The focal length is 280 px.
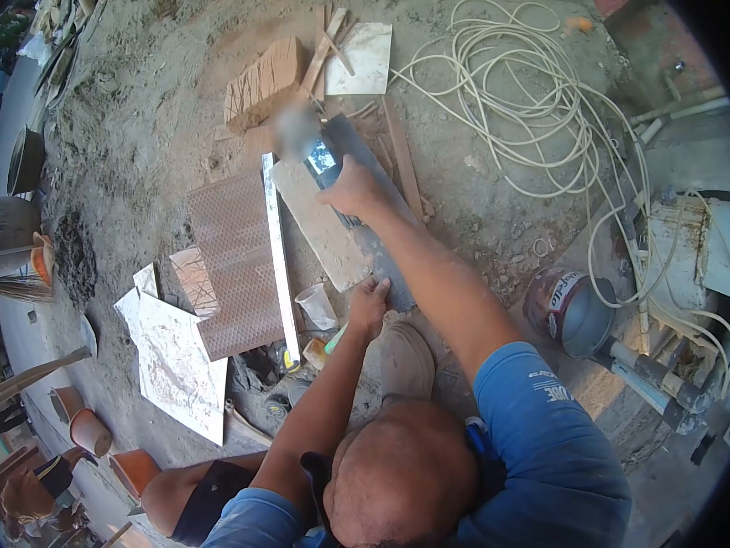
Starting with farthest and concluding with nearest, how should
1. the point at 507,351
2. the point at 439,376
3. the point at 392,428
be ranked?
the point at 439,376
the point at 507,351
the point at 392,428

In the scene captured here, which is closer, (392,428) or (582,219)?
(392,428)

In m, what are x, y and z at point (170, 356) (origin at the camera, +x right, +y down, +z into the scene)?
(-0.585, 0.252, 0.675)

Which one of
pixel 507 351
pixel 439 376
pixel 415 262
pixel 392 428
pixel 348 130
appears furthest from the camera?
pixel 439 376

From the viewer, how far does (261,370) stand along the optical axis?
609 millimetres

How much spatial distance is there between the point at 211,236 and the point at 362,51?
603 mm

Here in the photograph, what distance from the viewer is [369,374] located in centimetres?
63.2

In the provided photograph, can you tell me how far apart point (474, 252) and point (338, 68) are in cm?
54.6

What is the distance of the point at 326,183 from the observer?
0.45 meters

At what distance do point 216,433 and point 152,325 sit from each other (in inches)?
15.55

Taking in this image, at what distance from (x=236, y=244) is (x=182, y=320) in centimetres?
31.1

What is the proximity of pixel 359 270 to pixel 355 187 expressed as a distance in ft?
0.57

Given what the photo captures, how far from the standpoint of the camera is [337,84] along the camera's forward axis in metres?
0.56

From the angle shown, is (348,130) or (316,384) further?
(348,130)

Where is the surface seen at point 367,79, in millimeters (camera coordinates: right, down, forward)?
(16, -466, 558)

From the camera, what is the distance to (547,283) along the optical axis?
0.46m

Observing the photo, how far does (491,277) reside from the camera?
0.58m

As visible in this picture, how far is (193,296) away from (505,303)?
73.6 centimetres

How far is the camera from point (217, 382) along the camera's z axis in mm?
650

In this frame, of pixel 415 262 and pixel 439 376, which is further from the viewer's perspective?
pixel 439 376

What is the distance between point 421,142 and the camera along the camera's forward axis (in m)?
0.56

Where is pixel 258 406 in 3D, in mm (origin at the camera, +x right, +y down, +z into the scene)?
(-294, 376, 687)

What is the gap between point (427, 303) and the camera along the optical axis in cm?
34.8
